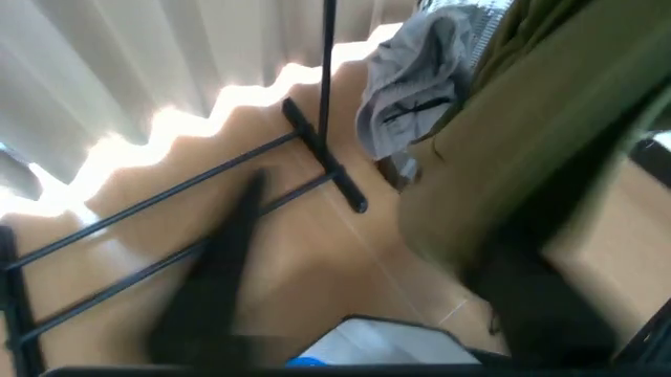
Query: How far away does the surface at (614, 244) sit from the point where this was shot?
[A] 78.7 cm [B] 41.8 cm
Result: A
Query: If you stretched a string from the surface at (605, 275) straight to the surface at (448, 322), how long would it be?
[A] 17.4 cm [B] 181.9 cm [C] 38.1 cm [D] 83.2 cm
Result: C
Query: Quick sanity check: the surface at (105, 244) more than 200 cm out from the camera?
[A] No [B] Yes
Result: A
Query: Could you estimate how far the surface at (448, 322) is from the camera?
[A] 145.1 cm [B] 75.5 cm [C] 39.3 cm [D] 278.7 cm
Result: B
